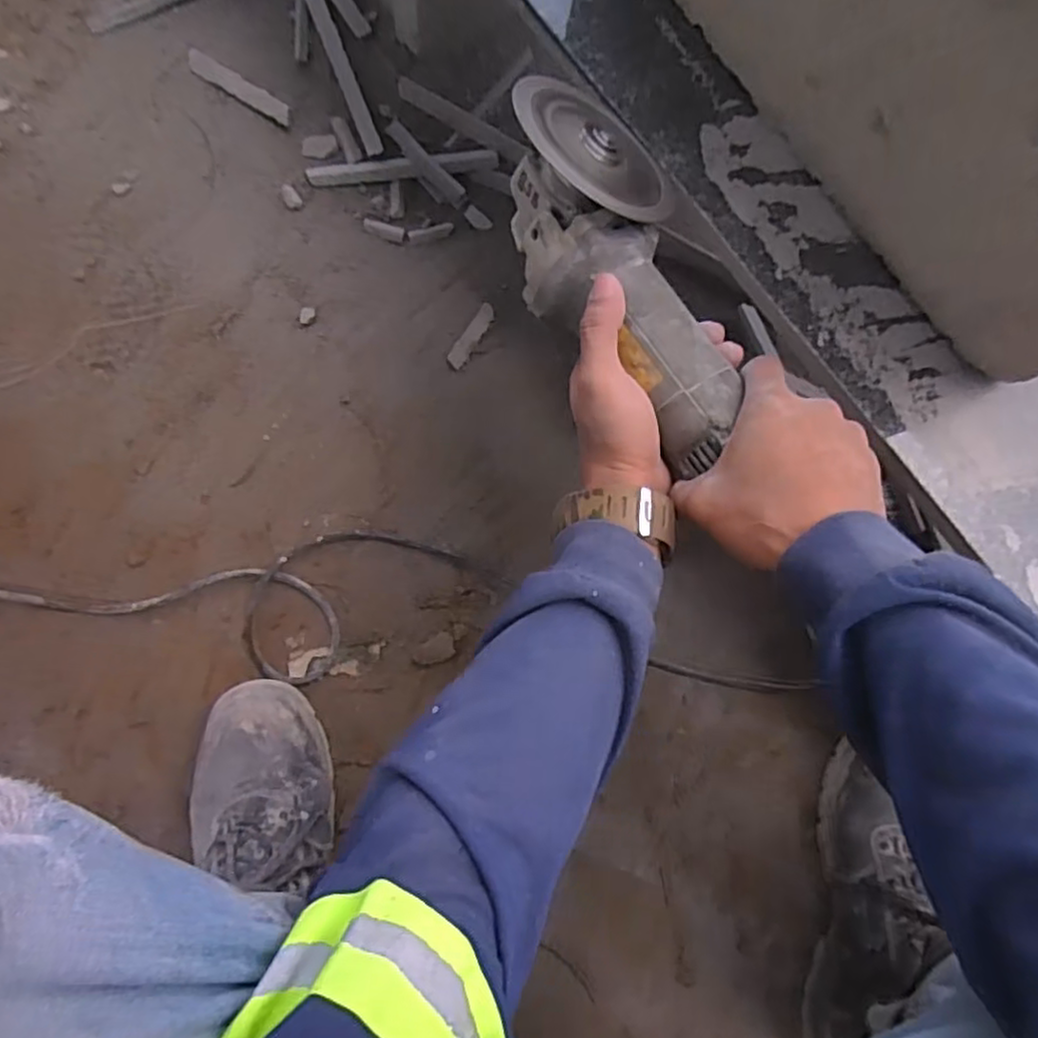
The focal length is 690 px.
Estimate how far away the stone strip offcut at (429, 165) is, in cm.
66.8
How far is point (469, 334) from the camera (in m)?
0.65
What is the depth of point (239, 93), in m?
0.67
